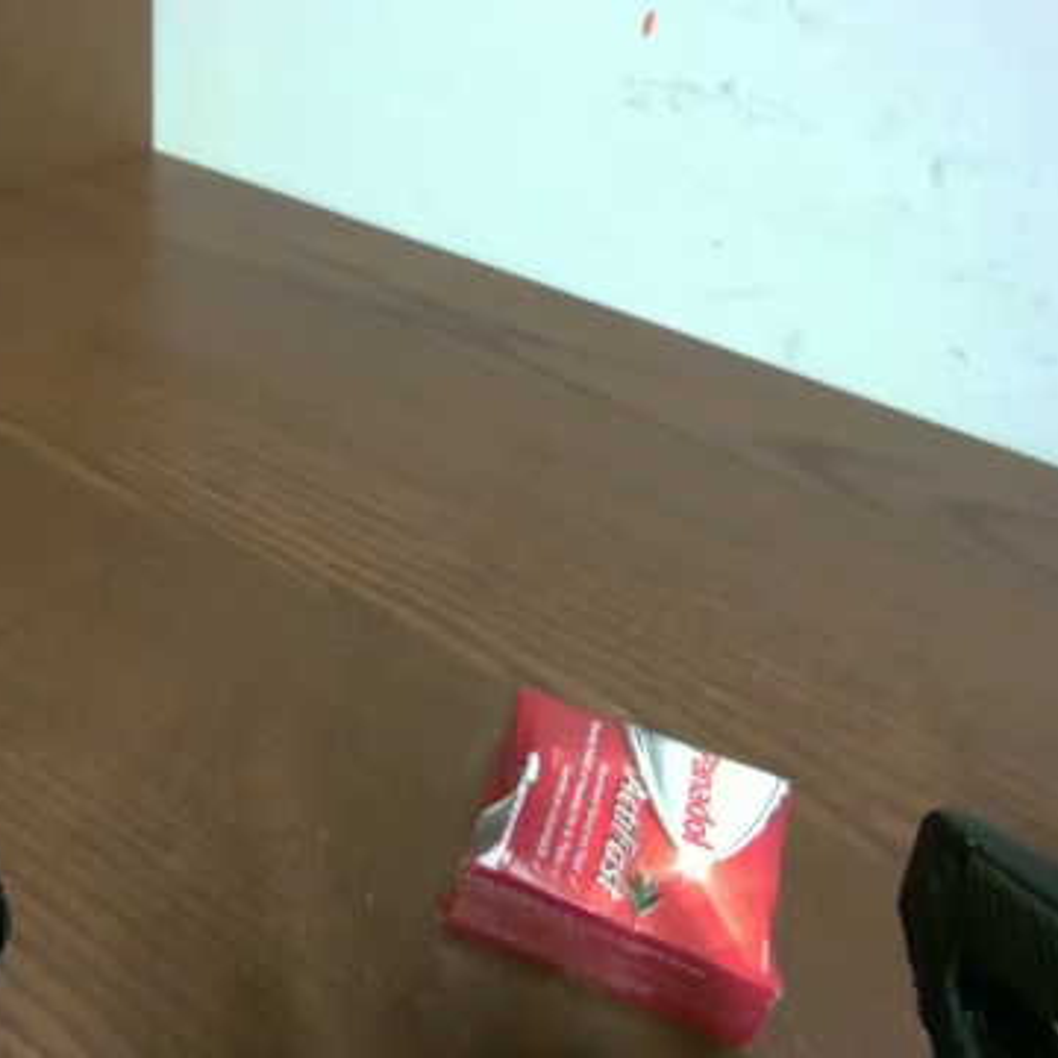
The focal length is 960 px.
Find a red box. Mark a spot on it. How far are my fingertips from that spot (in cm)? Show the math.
Where the fingertips would meet: at (422, 868), depth: about 9.5 cm
Red box: at (621, 865), depth: about 24.8 cm
Ahead = object depth - fingertip depth = 24.8 - 9.5 = 15.3 cm
Right of the fingertips: about 5.0 cm
Down from the fingertips: about 5.3 cm
Distance = sqrt(ahead^2 + right^2 + down^2) = sqrt(15.3^2 + 5.0^2 + 5.3^2) = 16.9 cm
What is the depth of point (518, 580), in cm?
38.8
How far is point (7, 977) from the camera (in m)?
0.234
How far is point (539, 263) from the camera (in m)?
0.622
